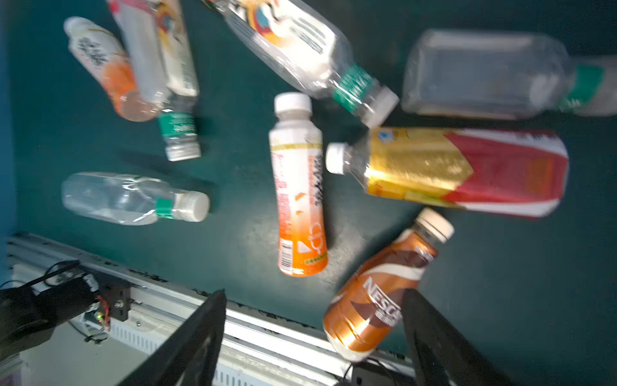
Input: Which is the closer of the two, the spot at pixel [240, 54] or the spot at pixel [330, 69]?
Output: the spot at pixel [330, 69]
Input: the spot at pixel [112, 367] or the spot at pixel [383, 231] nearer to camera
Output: the spot at pixel [383, 231]
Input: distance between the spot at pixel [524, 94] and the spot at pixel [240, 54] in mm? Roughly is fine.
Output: approx. 307 millimetres
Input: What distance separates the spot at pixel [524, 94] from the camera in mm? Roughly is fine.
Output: approx. 162 millimetres
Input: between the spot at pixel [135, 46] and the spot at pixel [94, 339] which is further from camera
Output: the spot at pixel [94, 339]
